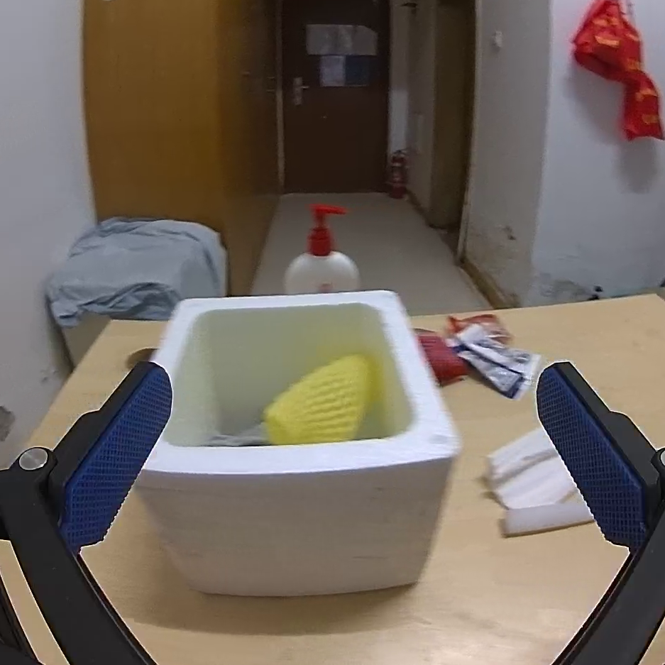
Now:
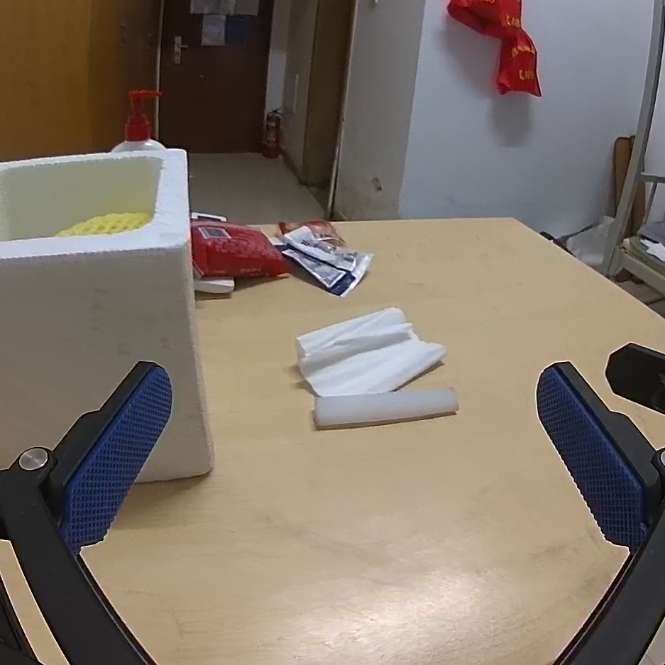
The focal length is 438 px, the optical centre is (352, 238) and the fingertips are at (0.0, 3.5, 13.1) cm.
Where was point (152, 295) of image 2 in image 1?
[421, 487]
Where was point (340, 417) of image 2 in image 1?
[524, 526]
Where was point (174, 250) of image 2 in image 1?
[447, 457]
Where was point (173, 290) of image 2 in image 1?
[440, 481]
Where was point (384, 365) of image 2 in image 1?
[557, 475]
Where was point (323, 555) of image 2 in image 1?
[507, 643]
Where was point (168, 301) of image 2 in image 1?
[434, 489]
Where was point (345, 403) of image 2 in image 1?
[529, 514]
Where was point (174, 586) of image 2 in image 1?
out of view
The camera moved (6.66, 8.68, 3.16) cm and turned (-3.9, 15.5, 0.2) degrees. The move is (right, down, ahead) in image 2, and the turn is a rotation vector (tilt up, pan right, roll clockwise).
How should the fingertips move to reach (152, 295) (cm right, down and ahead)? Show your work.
In image 1: (421, 487)
Lens distortion: too large to triangulate
Depth: about 17.2 cm
Right of the camera: about -8.5 cm
Down from the camera: about 2.4 cm
From the fingertips = (right, down, depth) - fingertips = (-8.5, 2.4, 17.2) - (0.0, 3.5, 13.1) = (-8.5, -1.1, 4.1) cm
Would closing now pinch that exact spot? no
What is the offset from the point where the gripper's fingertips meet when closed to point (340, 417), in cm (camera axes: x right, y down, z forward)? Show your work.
In image 1: (524, 526)
Lens distortion: too large to triangulate
Depth: about 28.7 cm
Right of the camera: about -0.8 cm
Down from the camera: about 12.5 cm
From the fingertips = (right, down, depth) - fingertips = (-0.8, 12.5, 28.7) - (0.0, 3.5, 13.1) = (-0.8, 9.0, 15.6) cm
Would closing now pinch that exact spot? no
